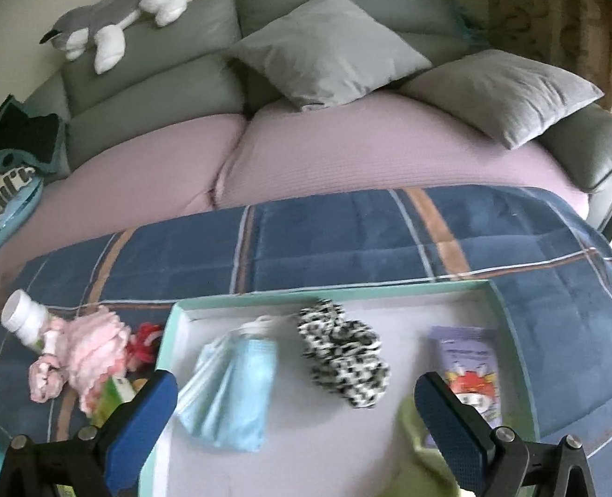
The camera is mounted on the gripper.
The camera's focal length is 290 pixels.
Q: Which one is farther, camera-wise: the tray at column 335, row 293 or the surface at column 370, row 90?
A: the surface at column 370, row 90
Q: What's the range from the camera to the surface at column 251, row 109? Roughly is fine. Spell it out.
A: eight hundred thirty-one millimetres
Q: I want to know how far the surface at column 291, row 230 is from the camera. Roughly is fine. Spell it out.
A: three hundred twenty-seven millimetres
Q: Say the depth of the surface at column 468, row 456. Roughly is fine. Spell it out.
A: fifty-five millimetres
